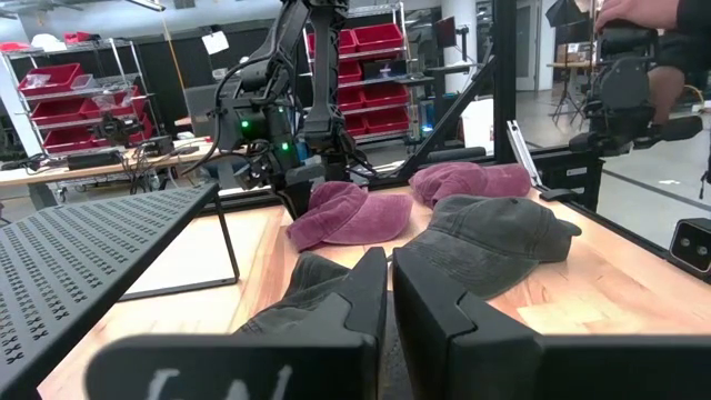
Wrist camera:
Question: For this image, determine the depth of pixel (242,278).
A. 21.0 cm B. 32.3 cm C. 49.5 cm D. 13.7 cm
Answer: C. 49.5 cm

Question: which is nearer, pixel (66,29) or pixel (276,237)
A. pixel (66,29) B. pixel (276,237)
Answer: B. pixel (276,237)

Question: Pixel (369,289) nearer to the lens than pixel (123,282)?
A. Yes B. No
Answer: A. Yes

Question: Is it pixel (91,89) or pixel (437,186) that's closer to the camera?
A. pixel (437,186) B. pixel (91,89)
Answer: A. pixel (437,186)

